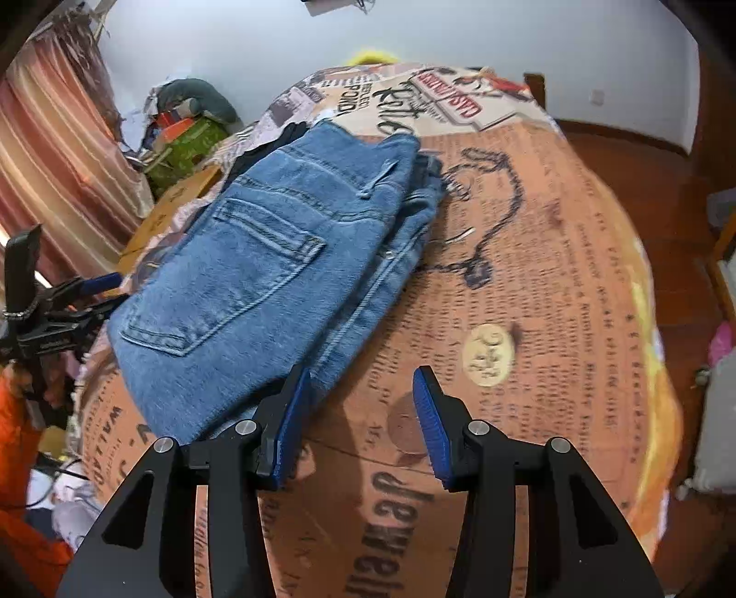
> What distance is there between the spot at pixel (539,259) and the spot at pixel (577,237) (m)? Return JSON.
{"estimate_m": 0.055}
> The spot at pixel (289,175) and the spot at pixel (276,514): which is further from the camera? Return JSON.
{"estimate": "spot at pixel (289,175)"}
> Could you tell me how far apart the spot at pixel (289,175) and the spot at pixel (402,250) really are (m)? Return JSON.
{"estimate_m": 0.120}
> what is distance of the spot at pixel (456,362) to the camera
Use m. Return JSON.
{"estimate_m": 0.161}
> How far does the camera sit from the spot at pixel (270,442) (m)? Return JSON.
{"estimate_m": 0.071}
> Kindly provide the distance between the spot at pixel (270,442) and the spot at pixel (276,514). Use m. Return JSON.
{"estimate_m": 0.081}
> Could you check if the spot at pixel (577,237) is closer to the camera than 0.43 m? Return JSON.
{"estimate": true}
